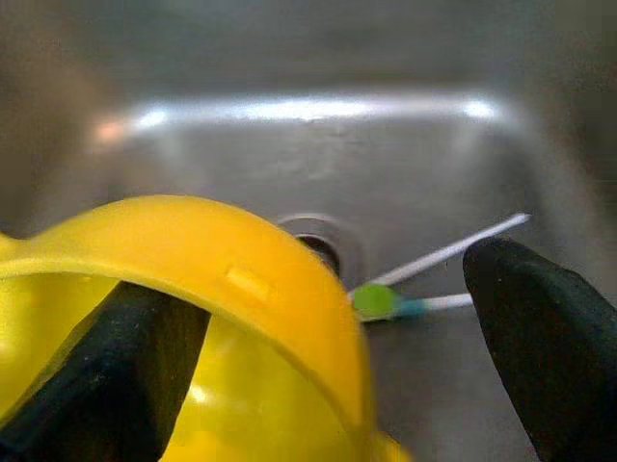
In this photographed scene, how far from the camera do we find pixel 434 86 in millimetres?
290

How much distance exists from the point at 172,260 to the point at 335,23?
236 millimetres

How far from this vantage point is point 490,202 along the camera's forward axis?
281 mm

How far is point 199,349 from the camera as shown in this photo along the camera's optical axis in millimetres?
83

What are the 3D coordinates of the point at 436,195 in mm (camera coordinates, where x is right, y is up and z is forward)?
(94, 22, 288)

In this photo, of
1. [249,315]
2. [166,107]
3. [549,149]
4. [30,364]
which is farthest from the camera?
[166,107]

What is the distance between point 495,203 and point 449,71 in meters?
0.101

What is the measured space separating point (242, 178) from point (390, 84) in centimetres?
13.3

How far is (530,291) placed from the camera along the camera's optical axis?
0.073 metres

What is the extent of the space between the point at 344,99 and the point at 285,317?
0.863 ft

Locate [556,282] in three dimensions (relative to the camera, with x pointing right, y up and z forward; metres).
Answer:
(0.044, -0.010, 0.069)

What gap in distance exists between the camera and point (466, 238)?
0.883 feet

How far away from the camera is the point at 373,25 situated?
0.833 feet

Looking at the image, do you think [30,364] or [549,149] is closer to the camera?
[30,364]

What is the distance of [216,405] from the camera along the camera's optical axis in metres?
0.132

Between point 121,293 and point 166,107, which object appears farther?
point 166,107

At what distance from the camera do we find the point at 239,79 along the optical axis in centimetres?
29.3

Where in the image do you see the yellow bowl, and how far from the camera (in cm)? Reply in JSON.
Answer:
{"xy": [194, 241], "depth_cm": 7.5}
